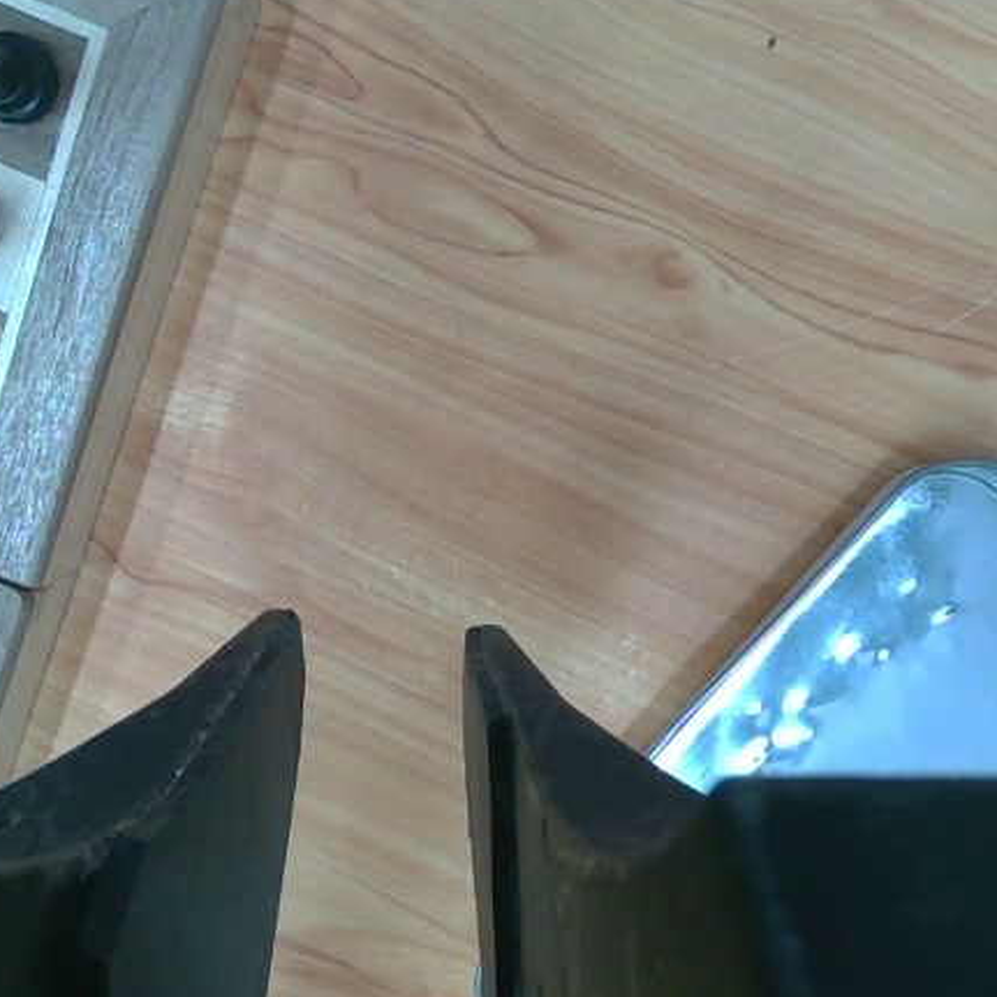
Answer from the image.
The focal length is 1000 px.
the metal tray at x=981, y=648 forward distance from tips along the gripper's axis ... 0.044 m.
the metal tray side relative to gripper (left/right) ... Right.
